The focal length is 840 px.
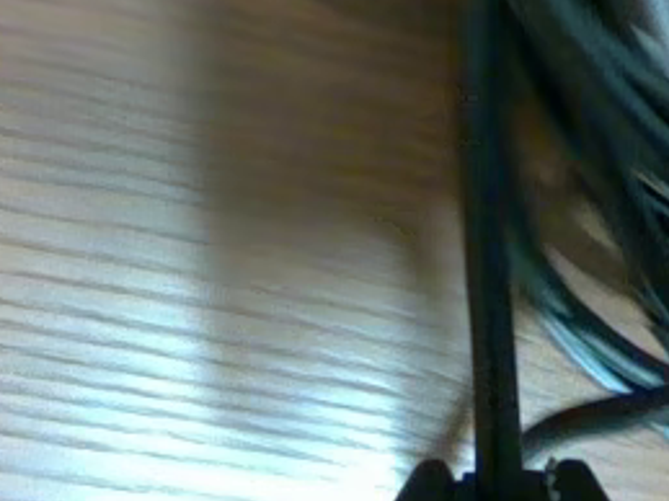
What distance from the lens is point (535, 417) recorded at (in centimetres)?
13.4

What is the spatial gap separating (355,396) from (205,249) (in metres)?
0.032

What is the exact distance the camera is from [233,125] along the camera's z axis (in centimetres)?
12.4

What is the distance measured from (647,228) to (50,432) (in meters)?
0.092

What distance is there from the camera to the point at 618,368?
12.7 centimetres

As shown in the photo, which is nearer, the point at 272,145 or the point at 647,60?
the point at 647,60

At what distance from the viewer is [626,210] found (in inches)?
4.50

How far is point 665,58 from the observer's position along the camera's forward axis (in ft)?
0.353

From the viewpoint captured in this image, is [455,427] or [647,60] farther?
[455,427]

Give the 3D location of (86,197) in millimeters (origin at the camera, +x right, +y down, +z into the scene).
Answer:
(-34, -8, 127)

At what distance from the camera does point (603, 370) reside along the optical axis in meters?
0.128

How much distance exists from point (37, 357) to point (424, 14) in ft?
0.246

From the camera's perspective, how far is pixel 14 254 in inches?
5.10

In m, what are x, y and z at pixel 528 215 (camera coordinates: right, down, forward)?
(0.030, -0.005, 0.125)

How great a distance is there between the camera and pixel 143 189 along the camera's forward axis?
0.127m

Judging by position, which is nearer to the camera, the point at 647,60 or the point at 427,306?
the point at 647,60

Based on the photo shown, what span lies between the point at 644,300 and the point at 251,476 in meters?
0.066

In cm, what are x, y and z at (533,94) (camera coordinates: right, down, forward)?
(2.9, -2.3, 11.8)

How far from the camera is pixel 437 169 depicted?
0.124m

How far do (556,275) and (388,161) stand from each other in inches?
1.22
